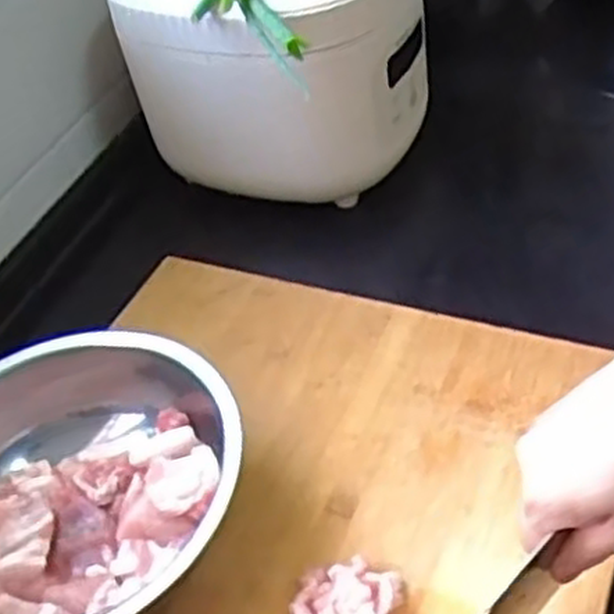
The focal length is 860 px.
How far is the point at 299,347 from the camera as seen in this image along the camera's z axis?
1.998 feet

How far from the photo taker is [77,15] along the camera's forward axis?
71.3 cm

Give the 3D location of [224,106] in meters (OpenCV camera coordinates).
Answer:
(-0.063, -0.154, 0.659)

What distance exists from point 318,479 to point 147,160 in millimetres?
389

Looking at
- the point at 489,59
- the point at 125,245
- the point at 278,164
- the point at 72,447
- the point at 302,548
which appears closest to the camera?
the point at 302,548

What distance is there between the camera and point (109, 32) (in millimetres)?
743

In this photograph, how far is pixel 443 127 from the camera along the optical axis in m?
0.93

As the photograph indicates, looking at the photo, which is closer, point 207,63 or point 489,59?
point 207,63

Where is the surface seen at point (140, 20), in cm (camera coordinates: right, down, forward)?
(-12.4, -21.4, 63.7)

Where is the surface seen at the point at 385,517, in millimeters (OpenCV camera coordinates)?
(46, 122, 509)

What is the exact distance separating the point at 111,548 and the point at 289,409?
0.458 ft

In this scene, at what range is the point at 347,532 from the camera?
0.51 m

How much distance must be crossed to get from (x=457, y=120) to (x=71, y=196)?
42.2cm

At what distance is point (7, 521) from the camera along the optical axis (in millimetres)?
507

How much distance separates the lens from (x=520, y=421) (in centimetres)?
53.9

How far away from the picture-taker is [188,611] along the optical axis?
489mm

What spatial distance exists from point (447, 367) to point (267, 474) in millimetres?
140

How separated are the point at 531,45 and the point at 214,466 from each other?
24.97 inches

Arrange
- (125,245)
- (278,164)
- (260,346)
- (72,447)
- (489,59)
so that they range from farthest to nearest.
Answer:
(489,59) > (125,245) > (278,164) > (260,346) > (72,447)

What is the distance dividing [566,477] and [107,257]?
1.736 ft

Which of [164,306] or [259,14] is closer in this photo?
[259,14]

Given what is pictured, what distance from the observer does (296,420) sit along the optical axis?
56.7cm
